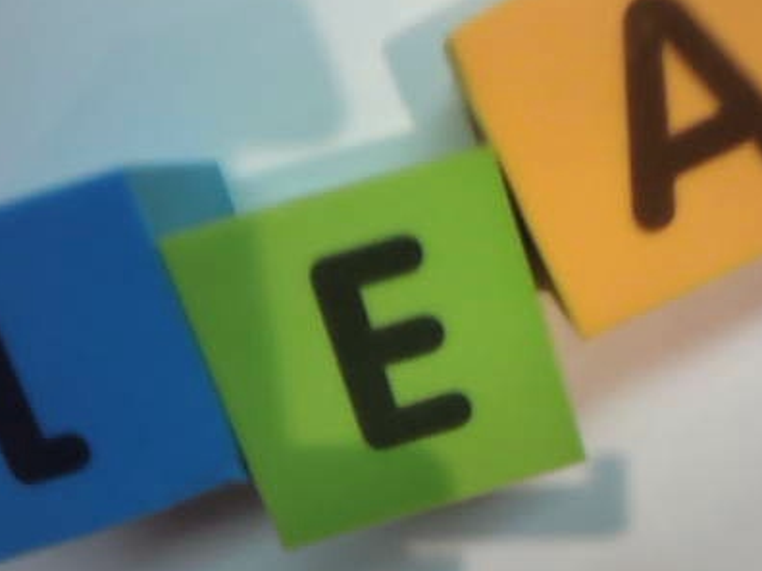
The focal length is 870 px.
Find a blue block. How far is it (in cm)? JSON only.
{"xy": [50, 400], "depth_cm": 12.4}
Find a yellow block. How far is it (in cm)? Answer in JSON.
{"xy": [545, 58], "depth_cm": 12.0}
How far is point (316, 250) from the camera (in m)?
0.122
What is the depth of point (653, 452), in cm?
19.0
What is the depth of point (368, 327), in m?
0.125
